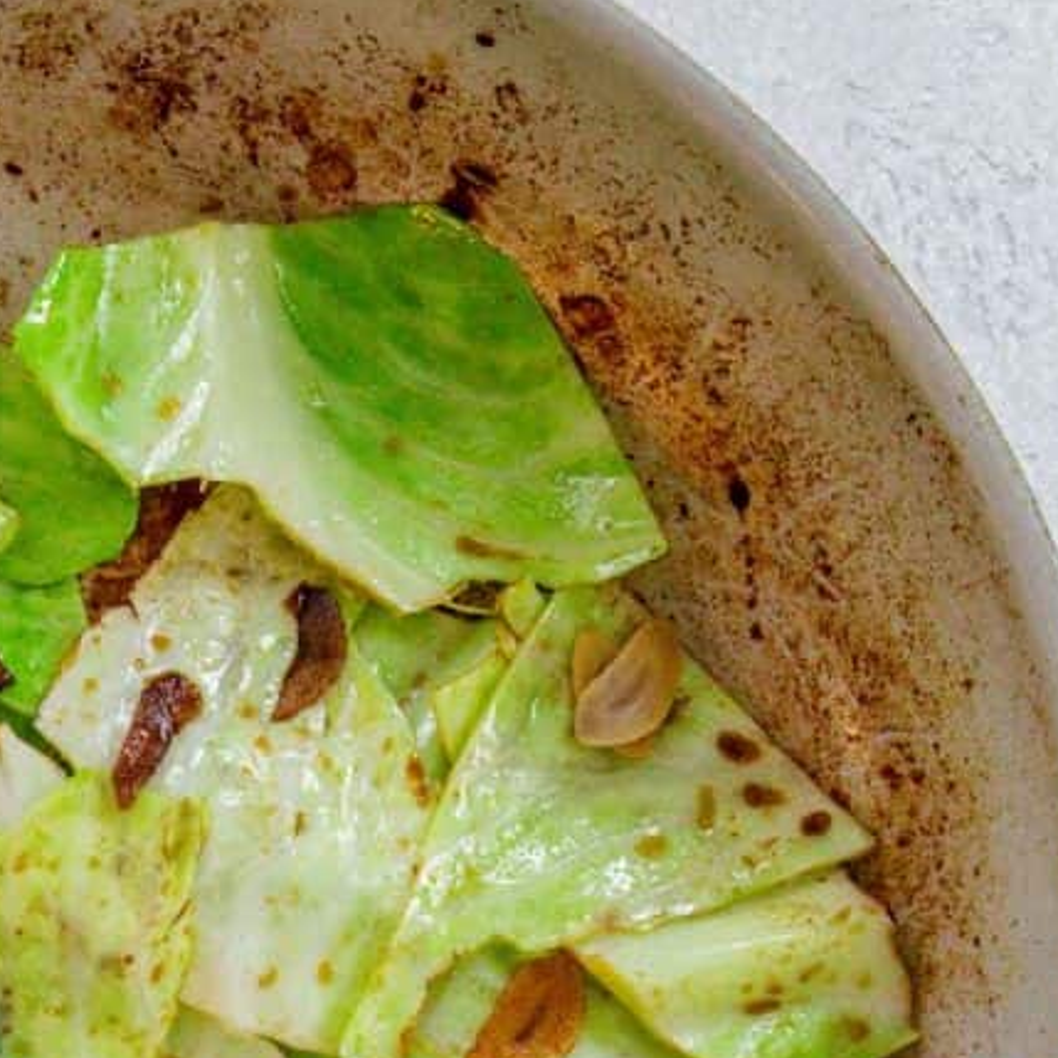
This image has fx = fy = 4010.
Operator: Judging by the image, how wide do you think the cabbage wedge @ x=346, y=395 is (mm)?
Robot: 42 mm.
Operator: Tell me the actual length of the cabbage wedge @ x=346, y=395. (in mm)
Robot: 80 mm.
